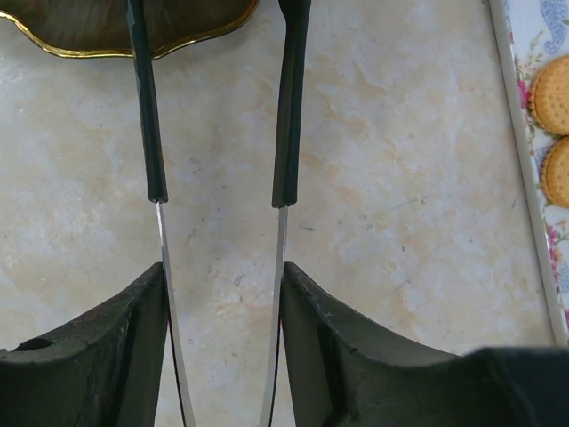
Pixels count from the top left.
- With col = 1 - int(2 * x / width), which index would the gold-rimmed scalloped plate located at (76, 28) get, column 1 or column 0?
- Column 1.
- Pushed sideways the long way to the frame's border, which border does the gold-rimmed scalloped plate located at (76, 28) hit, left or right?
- Right.
